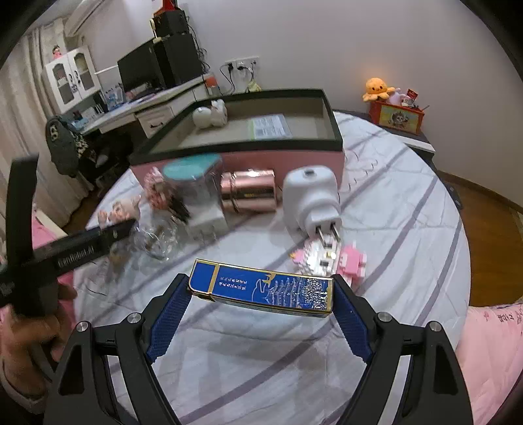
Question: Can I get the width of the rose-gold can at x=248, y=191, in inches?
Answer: Roughly 2.0 in.

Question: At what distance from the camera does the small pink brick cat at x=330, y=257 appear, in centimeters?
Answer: Its depth is about 13.6 cm.

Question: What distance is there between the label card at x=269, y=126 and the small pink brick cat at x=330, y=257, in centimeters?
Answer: 20.4 cm or so.

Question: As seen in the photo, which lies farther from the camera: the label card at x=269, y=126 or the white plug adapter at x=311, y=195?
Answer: It's the label card.

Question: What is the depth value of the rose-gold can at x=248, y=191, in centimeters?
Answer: Estimated at 18.4 cm.

